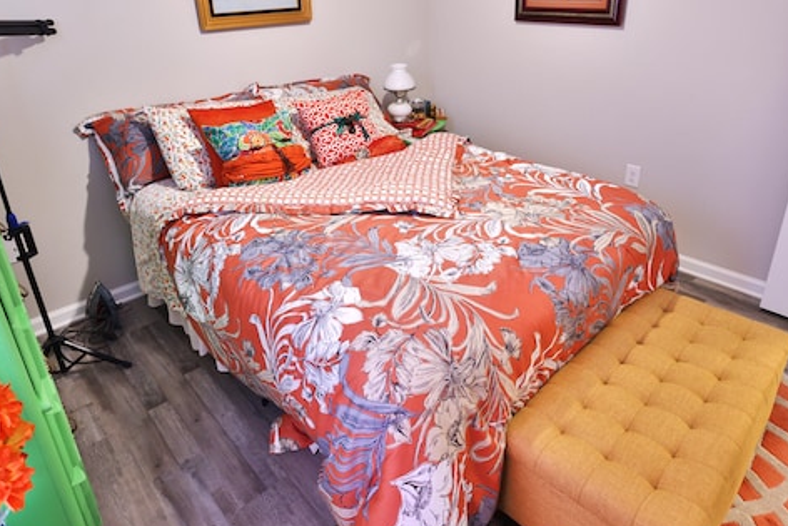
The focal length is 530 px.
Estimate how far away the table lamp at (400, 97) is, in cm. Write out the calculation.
Endpoints: (400, 62), (400, 123)
Actual span ≈ 36.6 cm
Span in the image = 123 - 62 = 61 px
Distance from the camera = focal length · actual span / span in the image = 530 · 36.6 / 61 = 318.0 cm
